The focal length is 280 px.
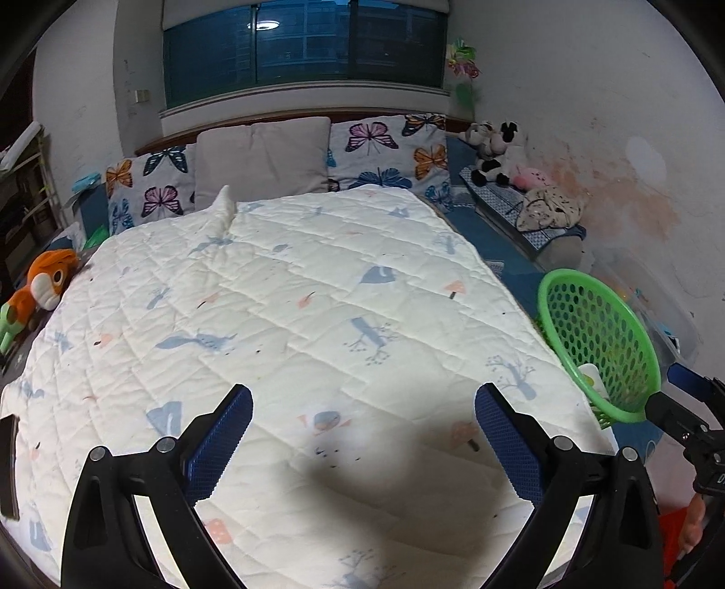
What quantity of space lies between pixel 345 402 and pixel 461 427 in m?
0.100

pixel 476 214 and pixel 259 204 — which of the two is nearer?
pixel 259 204

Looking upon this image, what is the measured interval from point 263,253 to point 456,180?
120.9 cm

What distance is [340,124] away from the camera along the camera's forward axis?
97.0 cm

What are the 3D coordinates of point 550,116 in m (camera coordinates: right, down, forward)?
(0.845, -0.858, 0.804)

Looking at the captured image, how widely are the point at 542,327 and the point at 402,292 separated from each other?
185 millimetres

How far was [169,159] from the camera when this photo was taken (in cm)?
84.2

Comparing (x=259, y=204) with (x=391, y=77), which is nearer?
(x=259, y=204)

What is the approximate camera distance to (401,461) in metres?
0.186

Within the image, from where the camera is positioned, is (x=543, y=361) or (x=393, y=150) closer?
(x=543, y=361)

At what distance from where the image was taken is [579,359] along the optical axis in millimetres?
420

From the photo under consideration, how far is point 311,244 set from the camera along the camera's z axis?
39.6 cm

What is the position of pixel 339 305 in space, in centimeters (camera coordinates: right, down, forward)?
(-2.5, -0.3, 30.6)

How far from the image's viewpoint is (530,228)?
88.0 centimetres

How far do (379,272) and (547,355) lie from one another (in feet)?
0.742

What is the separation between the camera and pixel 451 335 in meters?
0.277

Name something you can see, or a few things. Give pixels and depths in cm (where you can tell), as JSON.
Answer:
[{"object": "grey cushion", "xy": [262, 158], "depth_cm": 94.6}, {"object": "quilt", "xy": [282, 309], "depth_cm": 29.9}, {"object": "orange plush toy", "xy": [45, 280]}, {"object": "basket", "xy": [594, 336], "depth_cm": 38.6}]

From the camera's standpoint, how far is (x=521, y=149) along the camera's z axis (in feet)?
3.224
